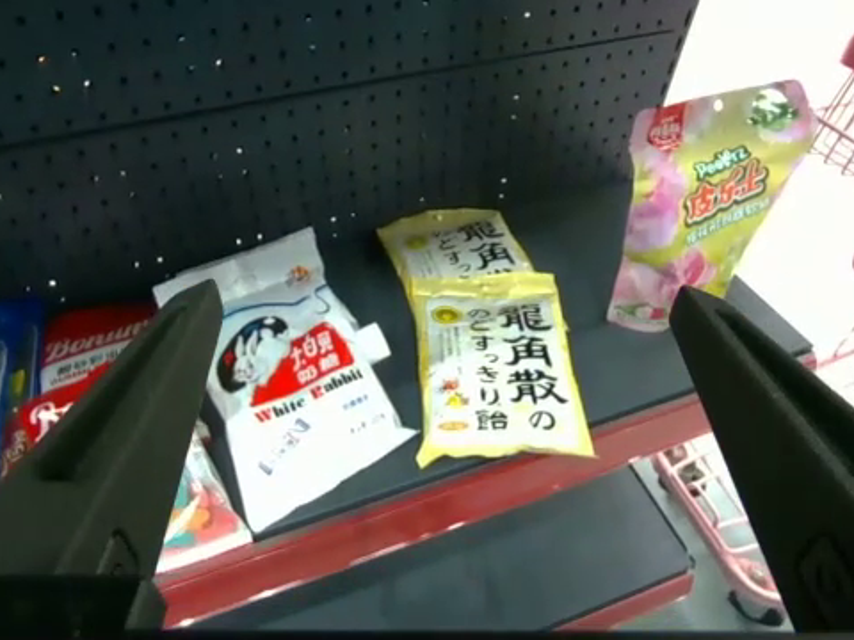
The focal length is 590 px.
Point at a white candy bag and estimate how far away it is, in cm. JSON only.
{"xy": [294, 390], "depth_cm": 43.7}
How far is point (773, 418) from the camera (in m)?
0.09
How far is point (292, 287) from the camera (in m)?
0.50
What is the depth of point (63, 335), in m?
0.51
